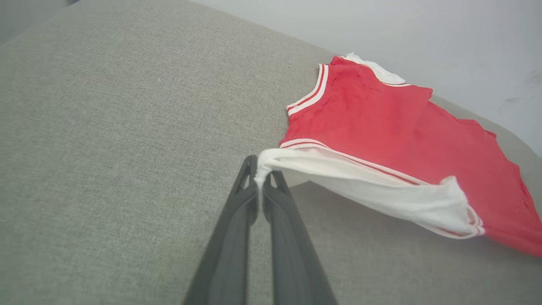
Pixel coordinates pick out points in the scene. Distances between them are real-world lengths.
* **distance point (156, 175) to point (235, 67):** 181 millimeters
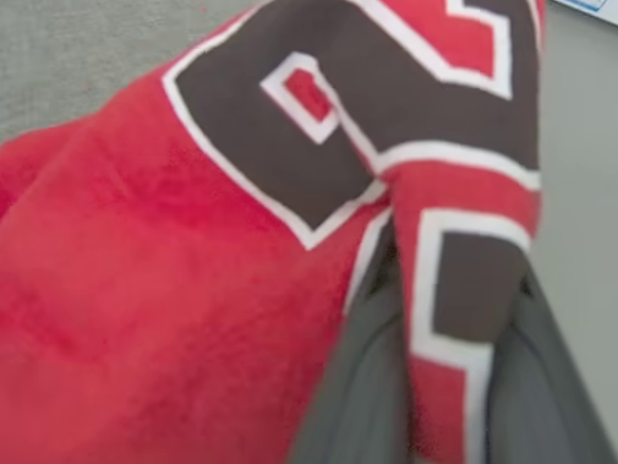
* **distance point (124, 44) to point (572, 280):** 523 millimeters
